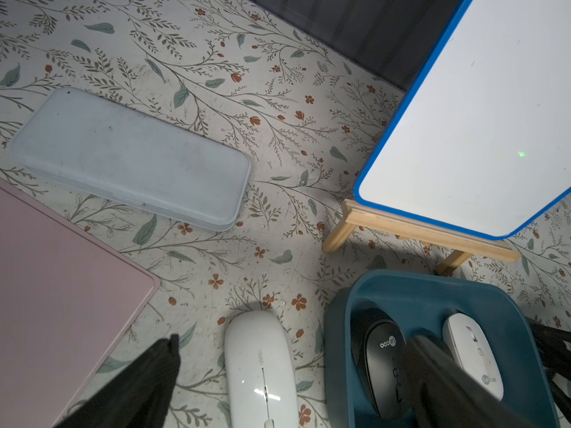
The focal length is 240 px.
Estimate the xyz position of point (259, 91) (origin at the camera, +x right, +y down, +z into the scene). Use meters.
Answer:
(-0.038, -0.172, 0.360)

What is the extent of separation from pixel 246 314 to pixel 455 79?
24.8 cm

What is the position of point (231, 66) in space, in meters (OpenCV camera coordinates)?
(-0.081, -0.207, 0.360)

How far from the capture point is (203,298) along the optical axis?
0.239 meters

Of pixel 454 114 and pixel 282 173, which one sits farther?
pixel 282 173

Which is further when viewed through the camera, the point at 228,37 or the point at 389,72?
the point at 389,72

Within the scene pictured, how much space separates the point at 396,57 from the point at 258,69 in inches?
11.37

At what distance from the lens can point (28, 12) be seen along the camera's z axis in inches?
11.33

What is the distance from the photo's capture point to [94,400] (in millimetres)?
65

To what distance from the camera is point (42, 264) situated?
207mm

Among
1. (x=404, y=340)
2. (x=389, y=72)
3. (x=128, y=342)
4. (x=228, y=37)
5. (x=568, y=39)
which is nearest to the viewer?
(x=568, y=39)

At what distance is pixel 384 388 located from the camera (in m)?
0.240

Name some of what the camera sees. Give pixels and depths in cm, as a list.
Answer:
- white mouse (261, 370): 20.5 cm
- storage box (428, 284): 26.6 cm

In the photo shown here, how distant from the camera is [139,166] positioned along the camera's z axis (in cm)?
23.5

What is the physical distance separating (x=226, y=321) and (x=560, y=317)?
0.544 metres

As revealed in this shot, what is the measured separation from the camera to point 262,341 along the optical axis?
0.215 metres

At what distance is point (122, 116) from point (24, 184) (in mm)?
105

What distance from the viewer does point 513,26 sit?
14.8 centimetres
